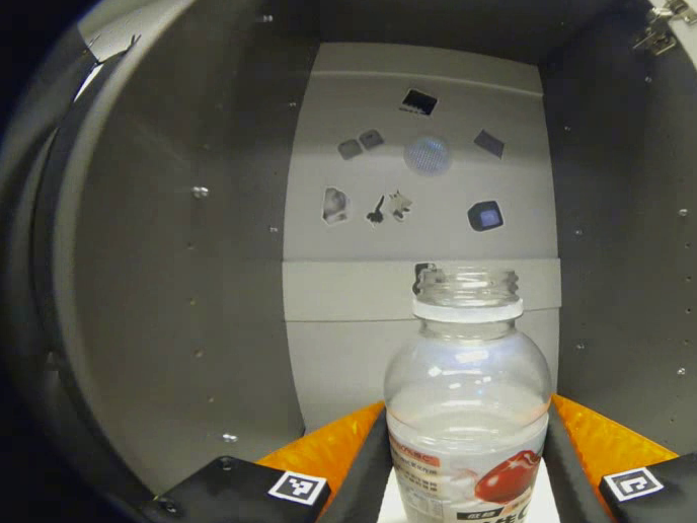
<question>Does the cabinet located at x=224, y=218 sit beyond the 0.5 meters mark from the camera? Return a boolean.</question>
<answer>false</answer>
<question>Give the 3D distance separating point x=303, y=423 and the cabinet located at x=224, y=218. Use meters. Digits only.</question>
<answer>0.286</answer>
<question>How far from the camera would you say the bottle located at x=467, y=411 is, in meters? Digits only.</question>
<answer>0.092</answer>
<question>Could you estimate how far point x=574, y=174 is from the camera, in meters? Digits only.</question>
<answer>0.304</answer>
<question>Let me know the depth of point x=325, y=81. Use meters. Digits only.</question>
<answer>0.398</answer>
